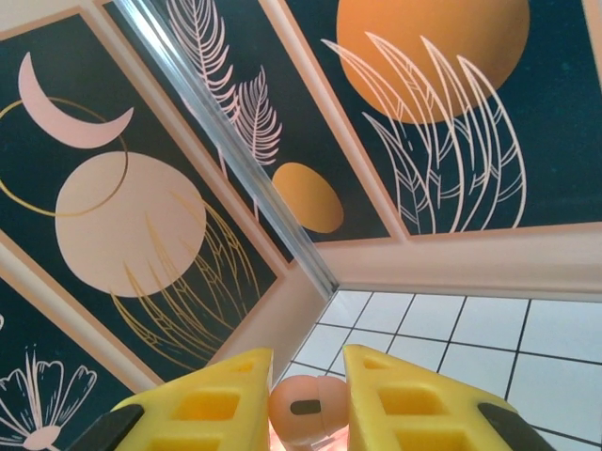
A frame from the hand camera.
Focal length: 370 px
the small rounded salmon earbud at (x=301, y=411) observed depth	85 millimeters
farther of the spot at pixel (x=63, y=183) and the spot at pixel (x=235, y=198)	the spot at pixel (x=235, y=198)
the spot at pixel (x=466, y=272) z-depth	657 millimeters
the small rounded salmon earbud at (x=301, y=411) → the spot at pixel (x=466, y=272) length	643 millimeters
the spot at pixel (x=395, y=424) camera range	58 millimeters
